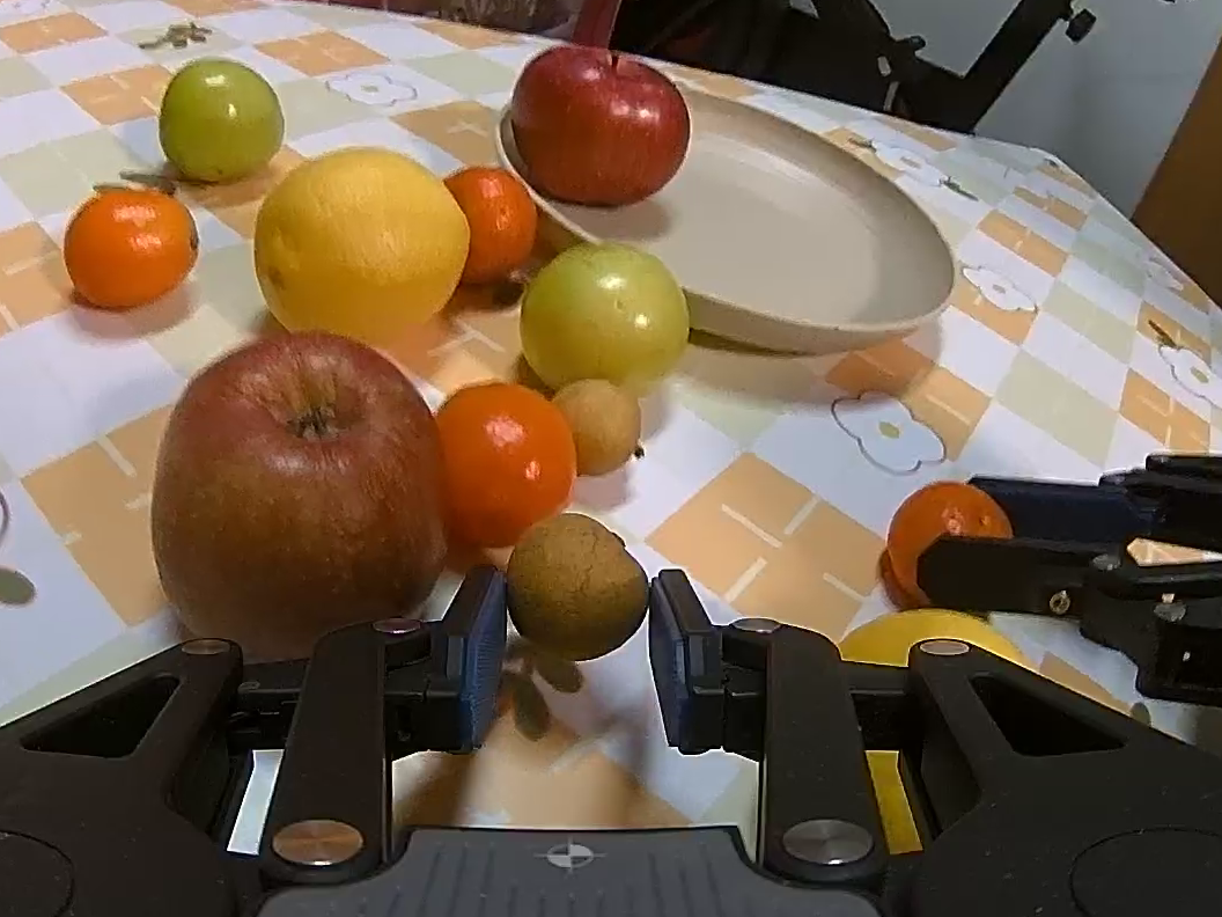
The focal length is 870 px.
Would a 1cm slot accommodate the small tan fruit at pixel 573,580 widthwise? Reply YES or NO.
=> NO
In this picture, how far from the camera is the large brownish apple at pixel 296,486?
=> 14.0cm
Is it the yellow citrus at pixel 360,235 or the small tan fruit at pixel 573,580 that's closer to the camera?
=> the small tan fruit
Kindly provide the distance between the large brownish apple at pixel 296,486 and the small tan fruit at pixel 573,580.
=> 5.0cm
